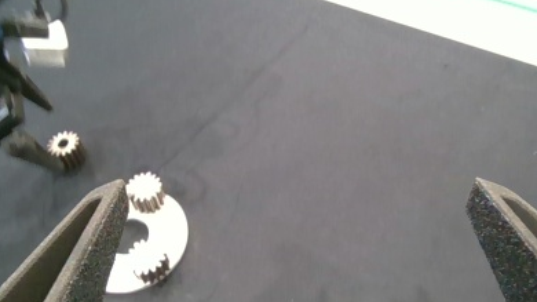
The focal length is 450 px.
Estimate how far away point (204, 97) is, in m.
0.658
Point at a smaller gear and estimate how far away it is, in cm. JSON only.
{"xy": [150, 264], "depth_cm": 46.9}
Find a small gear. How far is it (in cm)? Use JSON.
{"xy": [145, 190], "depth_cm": 52.5}
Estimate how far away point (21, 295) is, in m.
0.086
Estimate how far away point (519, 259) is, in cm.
10.1
